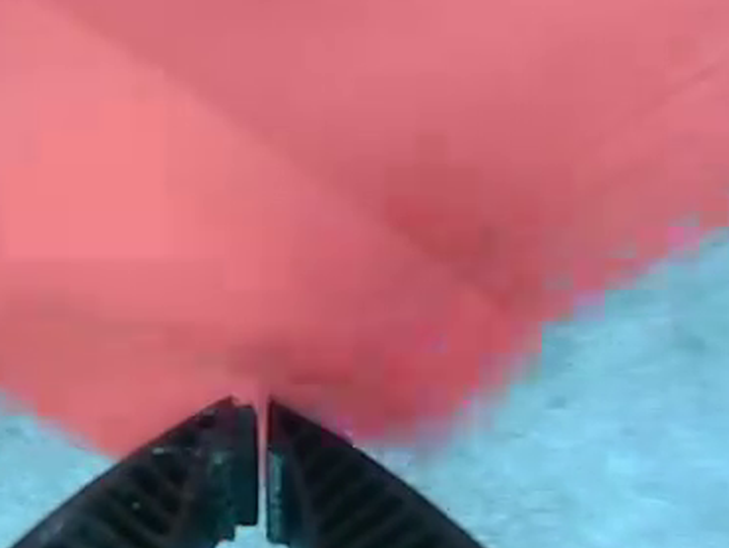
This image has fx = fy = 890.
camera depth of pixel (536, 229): 143 mm
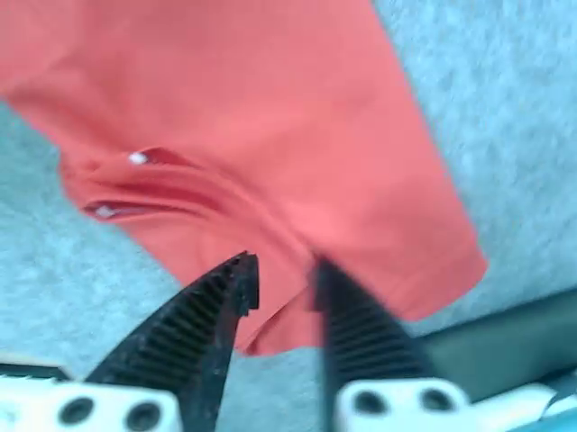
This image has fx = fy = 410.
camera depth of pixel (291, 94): 179 mm
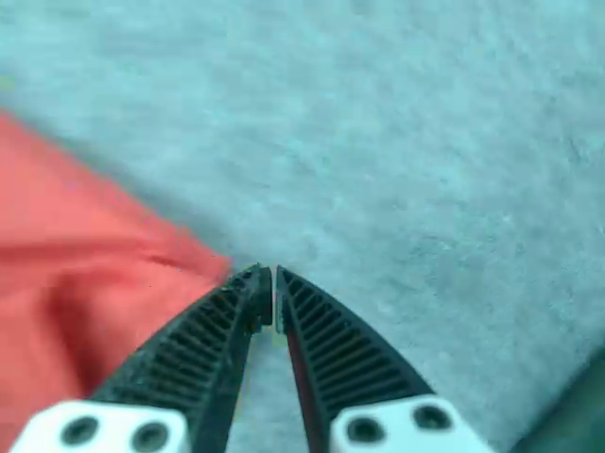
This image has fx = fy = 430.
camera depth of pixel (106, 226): 163 mm
